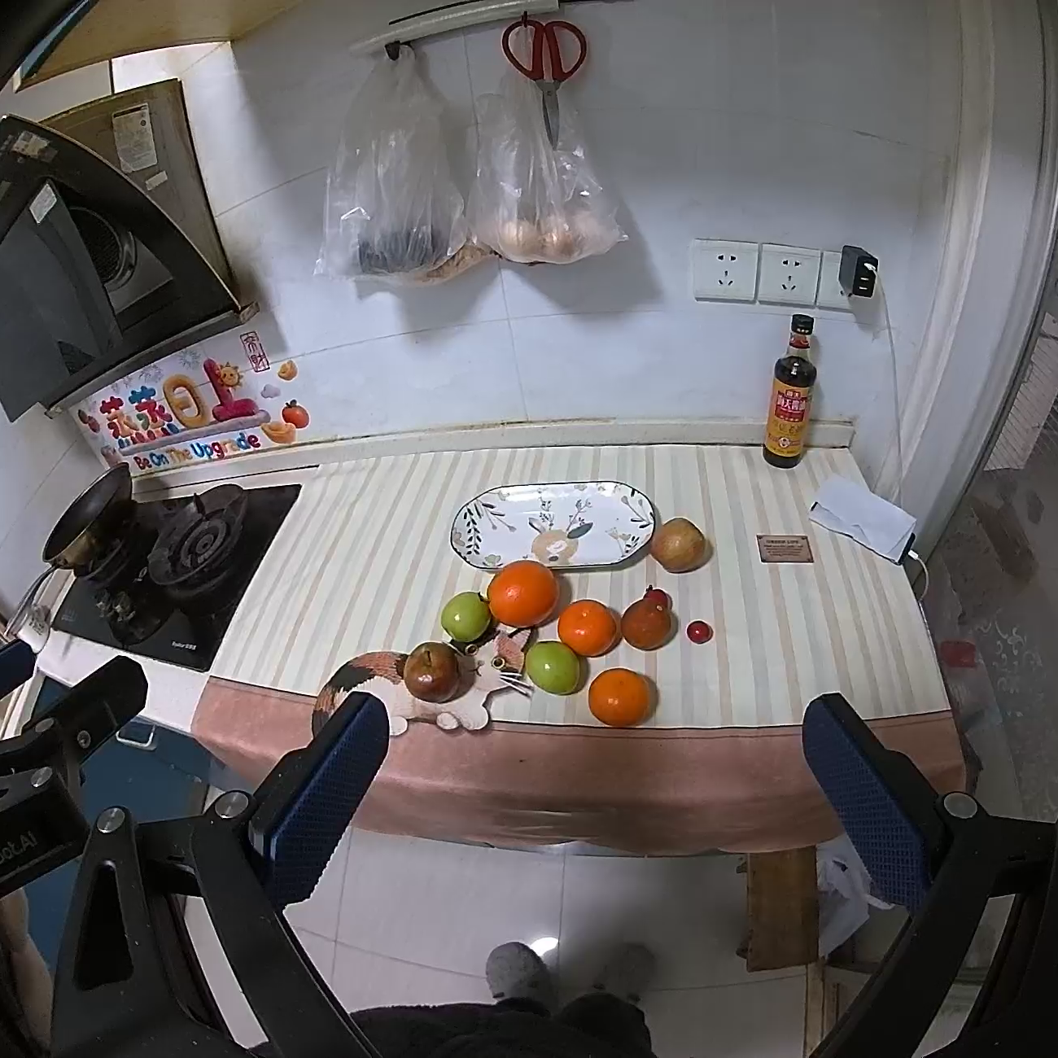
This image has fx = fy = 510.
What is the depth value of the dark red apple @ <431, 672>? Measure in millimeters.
508 millimeters.

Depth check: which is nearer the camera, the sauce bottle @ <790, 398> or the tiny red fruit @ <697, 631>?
The tiny red fruit.

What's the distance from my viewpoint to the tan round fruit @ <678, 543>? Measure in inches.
24.0 inches.

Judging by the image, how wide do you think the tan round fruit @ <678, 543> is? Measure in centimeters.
7.0 centimeters.

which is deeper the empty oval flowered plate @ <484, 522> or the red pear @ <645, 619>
The empty oval flowered plate.

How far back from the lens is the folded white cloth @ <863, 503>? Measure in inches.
26.0 inches.

